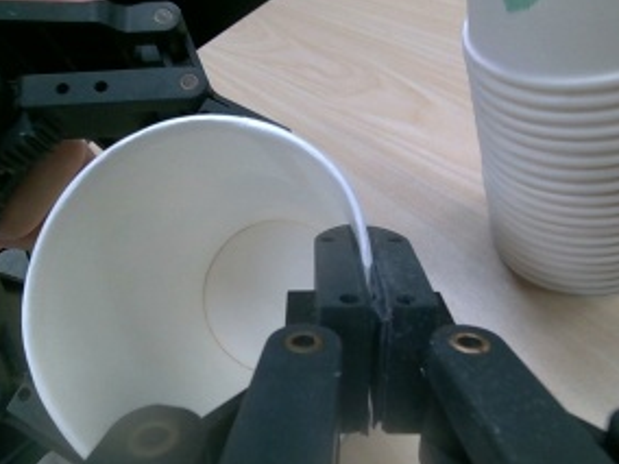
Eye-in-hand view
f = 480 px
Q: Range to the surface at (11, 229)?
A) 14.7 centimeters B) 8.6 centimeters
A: A
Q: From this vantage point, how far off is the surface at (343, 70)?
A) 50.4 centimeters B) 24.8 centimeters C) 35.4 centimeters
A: C
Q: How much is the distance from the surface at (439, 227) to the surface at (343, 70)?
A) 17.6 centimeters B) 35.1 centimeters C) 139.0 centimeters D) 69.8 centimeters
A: A
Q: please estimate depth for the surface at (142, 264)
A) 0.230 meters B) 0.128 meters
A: B
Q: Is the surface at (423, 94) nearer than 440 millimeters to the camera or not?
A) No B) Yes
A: B
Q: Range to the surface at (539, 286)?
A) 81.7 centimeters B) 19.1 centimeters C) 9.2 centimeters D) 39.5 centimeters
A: B
